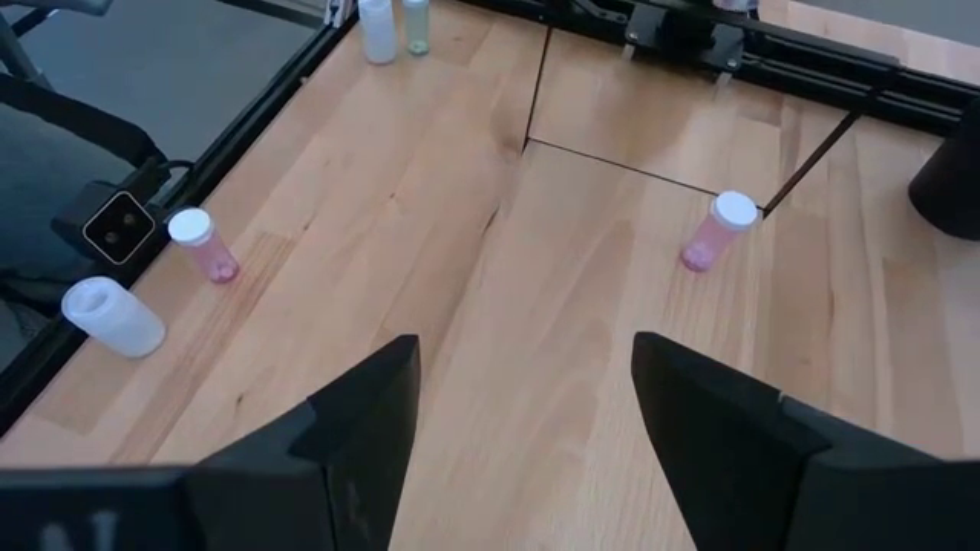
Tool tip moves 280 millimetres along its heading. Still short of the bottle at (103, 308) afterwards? No.
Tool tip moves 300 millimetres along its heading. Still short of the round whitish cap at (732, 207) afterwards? No.
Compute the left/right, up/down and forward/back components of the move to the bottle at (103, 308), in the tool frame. Left 0.247 metres, down 0.069 metres and forward 0.175 metres.
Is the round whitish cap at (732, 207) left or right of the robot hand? Right.
